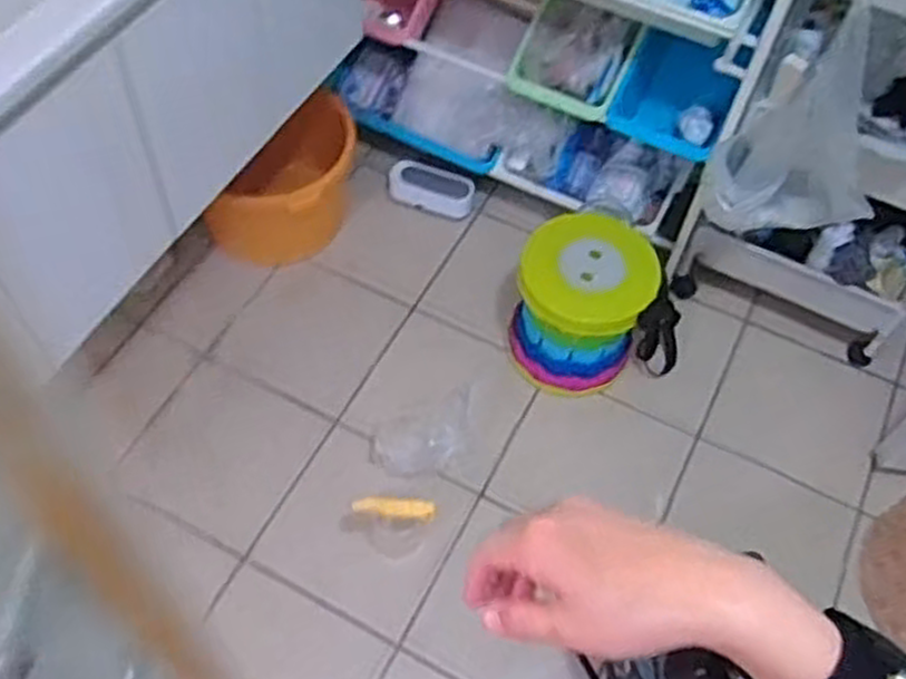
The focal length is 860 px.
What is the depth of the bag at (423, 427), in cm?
156.2
